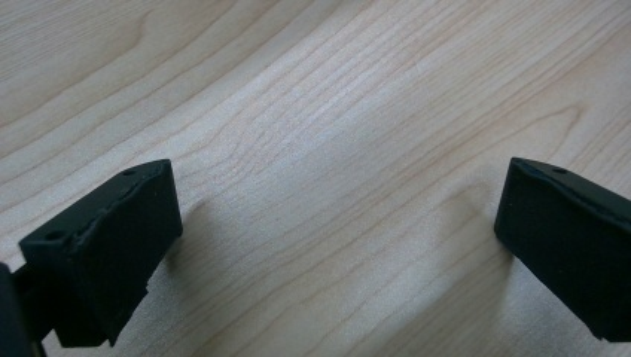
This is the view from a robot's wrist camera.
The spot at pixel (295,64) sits 0.119 m from the camera.
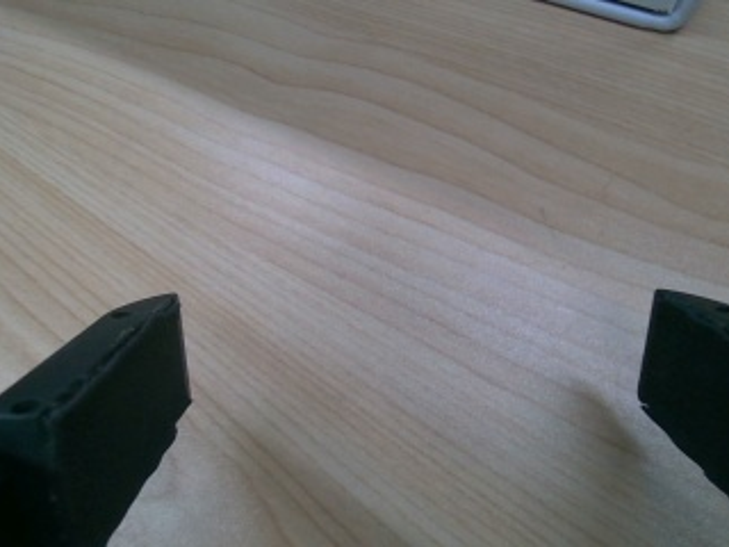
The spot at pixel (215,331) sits 0.121 m from the camera.
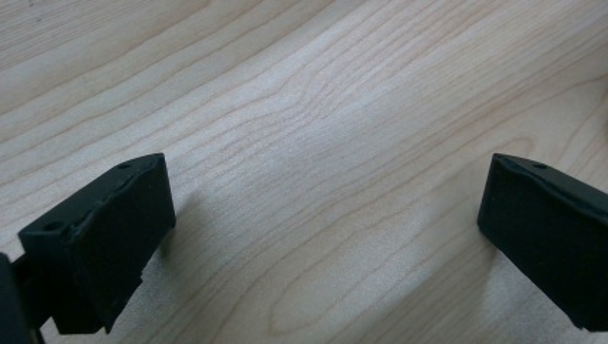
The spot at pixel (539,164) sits 0.075 m from the camera.
